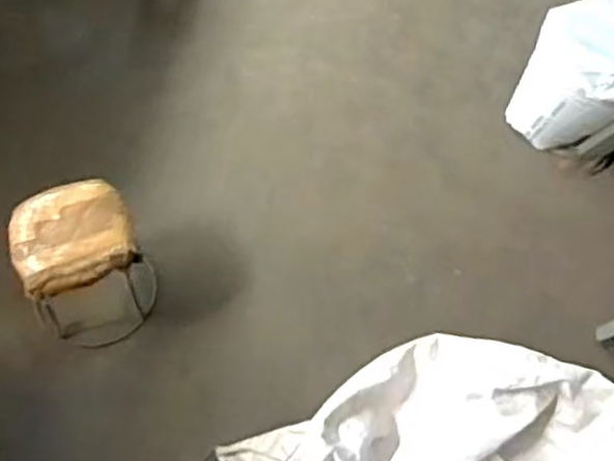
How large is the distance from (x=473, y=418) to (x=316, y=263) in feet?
1.66

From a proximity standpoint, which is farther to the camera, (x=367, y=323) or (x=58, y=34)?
(x=58, y=34)

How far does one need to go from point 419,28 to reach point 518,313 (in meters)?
0.86

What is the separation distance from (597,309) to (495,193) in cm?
33.7

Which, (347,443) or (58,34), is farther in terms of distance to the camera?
(58,34)

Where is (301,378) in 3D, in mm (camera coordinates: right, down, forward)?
(-14, 304, 1533)

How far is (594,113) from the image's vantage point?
1646mm

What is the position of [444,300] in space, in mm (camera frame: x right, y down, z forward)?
(297, 149, 1608)

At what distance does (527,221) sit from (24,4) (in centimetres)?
138.3

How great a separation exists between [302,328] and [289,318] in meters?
0.04

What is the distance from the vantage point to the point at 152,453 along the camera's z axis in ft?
4.66

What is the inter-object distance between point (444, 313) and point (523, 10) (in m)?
0.89

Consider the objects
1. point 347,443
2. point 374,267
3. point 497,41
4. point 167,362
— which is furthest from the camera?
point 497,41

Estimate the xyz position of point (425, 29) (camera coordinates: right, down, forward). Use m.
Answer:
(0.329, -0.561, 2.002)

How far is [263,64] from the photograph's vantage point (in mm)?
1922

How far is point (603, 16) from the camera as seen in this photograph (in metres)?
1.78

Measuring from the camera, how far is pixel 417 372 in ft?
4.60

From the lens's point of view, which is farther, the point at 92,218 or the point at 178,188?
the point at 178,188

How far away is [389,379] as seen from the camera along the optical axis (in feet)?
4.54

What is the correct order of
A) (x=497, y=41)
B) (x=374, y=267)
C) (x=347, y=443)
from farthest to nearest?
1. (x=497, y=41)
2. (x=374, y=267)
3. (x=347, y=443)

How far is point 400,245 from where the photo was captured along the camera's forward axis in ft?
5.51

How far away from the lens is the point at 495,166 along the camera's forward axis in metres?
1.75

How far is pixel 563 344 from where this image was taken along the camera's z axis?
1.54 metres
